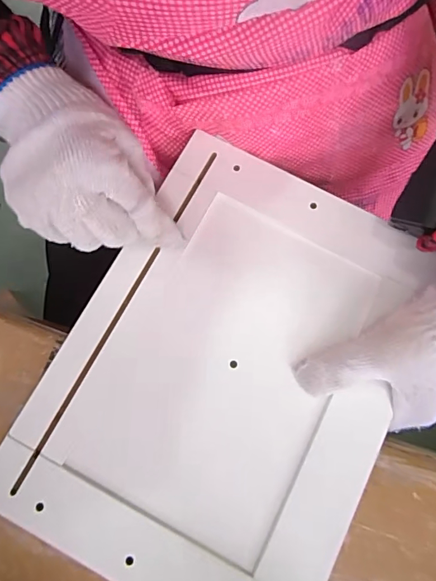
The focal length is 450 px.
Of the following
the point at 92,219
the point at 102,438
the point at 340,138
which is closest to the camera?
the point at 92,219

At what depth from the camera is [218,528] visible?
0.957 ft

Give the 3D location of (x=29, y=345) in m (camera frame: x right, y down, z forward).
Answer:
(-0.132, 0.037, 0.326)

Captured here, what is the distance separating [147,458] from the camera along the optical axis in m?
0.301

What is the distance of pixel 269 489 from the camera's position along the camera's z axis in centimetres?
29.6

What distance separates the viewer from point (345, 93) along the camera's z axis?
0.309 metres

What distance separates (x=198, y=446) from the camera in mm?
302

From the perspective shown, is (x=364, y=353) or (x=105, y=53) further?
(x=105, y=53)

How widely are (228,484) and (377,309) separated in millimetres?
153

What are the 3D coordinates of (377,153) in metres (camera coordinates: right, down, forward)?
(0.138, -0.119, 0.373)

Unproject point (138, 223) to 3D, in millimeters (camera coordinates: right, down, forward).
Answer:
(-51, -44, 289)

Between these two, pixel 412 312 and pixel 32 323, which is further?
pixel 32 323

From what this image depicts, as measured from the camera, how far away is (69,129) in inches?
10.31

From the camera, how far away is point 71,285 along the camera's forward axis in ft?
1.447

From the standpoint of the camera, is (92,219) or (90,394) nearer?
(92,219)

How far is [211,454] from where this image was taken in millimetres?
301

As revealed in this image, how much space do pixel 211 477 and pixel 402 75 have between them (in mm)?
317

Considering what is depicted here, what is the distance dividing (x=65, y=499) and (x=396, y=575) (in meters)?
0.213

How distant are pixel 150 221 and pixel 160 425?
134mm

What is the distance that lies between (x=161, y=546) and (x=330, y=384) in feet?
0.465

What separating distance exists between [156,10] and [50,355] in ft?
0.767

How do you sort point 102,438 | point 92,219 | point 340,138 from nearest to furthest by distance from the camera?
1. point 92,219
2. point 102,438
3. point 340,138

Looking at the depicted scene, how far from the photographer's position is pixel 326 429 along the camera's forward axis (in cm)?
30.1
